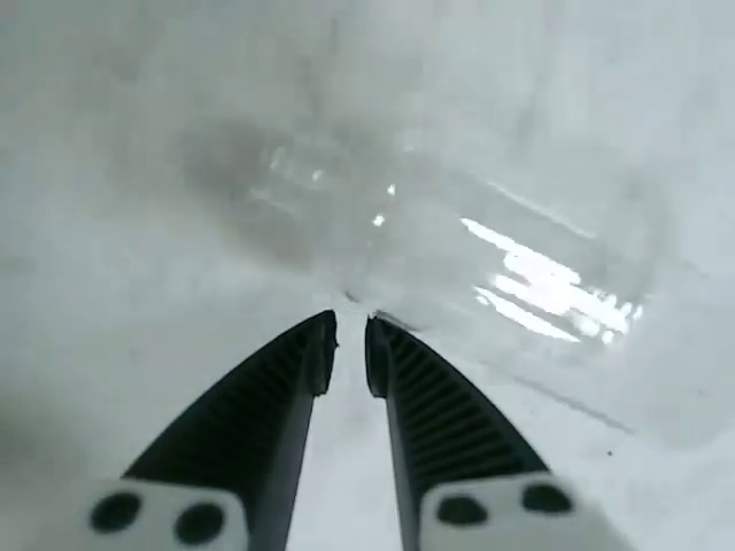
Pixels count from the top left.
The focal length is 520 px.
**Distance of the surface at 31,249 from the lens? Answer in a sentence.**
That's 5.3in.

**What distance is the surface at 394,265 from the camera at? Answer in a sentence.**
The surface at 394,265 sits about 5.6in away.

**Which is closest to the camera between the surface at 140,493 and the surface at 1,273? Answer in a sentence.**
It looks like the surface at 140,493 is nearer.

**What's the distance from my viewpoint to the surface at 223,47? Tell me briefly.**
Roughly 4.9in from the viewpoint.

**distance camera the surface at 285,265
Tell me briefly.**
5.5in.

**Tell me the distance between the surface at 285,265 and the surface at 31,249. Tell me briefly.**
Approximately 2.6in.

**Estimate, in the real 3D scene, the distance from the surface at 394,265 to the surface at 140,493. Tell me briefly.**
About 3.2in, straight-line.

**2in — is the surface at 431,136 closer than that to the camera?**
no

